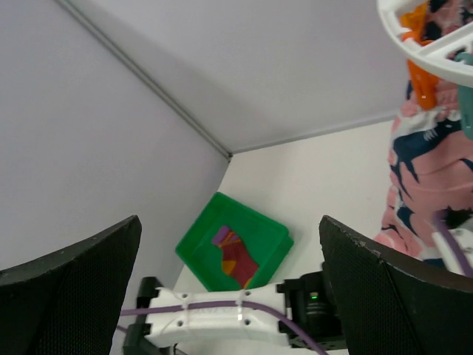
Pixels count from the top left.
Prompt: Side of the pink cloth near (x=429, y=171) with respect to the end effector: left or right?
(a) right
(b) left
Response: (a)

